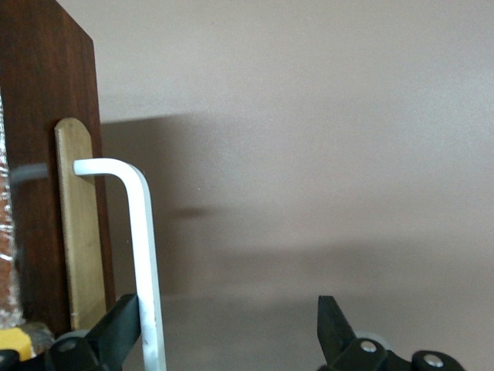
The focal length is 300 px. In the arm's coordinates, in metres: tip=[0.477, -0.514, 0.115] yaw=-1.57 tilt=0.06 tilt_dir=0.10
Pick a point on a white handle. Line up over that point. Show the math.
White handle: pixel (133, 178)
Where the gripper would land: (239, 250)
Gap right in the image ≈ -0.046 m
Gap up in the image ≈ 0.069 m
Image right, in the arm's axes = (cos(yaw), sin(yaw)) = (cos(-1.57), sin(-1.57)) = (0.001, -1.000)
Image up, in the arm's axes = (-sin(yaw), cos(yaw)) = (1.000, 0.001)
Move = gap right × image right + gap up × image up = -0.046 × (0.001, -1.000) + 0.069 × (1.000, 0.001) = (0.069, 0.046) m
Goal = tip + move = (0.477, -0.514) + (0.069, 0.046) = (0.546, -0.468) m
Length of the move = √(0.069² + 0.046²) = 0.083 m
Lined up before moving (within 0.02 m)? 0.083 ≥ 0.02, so no
